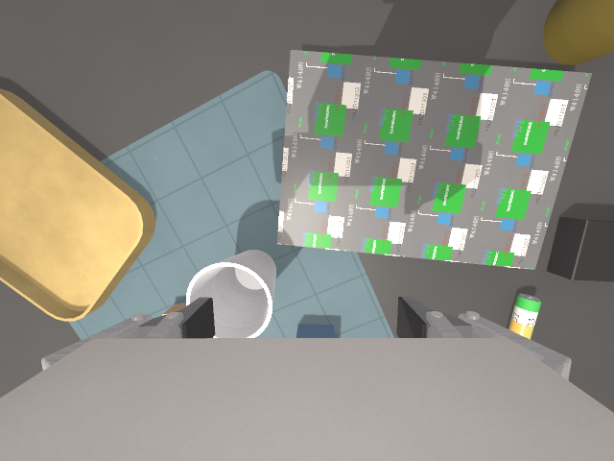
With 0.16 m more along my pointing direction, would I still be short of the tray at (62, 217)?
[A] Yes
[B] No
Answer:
B
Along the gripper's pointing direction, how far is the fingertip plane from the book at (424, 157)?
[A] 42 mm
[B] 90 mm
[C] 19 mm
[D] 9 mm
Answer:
B
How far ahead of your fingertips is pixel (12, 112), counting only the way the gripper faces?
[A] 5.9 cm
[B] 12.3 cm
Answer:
B
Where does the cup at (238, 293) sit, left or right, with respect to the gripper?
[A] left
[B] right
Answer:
A
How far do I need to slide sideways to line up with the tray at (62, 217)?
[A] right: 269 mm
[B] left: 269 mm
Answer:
B
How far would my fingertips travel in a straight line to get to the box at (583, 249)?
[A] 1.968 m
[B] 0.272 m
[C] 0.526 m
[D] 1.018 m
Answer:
B
